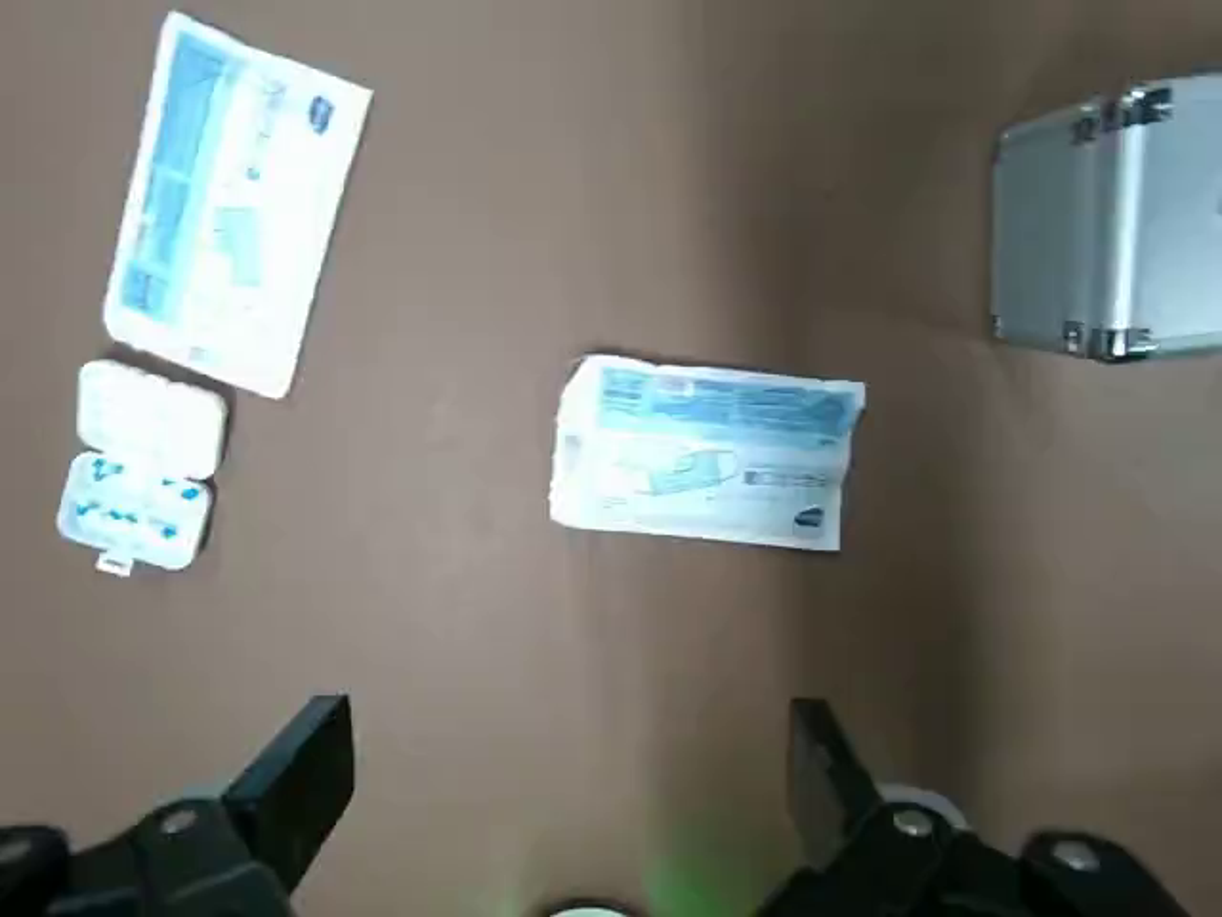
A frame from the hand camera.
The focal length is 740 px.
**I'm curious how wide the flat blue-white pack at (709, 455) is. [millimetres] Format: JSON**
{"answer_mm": 140}

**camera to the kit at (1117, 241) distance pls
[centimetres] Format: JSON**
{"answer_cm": 43.3}

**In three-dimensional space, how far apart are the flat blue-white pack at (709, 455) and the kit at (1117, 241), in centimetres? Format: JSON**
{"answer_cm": 30.3}

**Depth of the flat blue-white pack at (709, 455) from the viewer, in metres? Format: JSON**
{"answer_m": 0.601}

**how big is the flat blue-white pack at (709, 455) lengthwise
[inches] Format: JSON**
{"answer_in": 9.6}

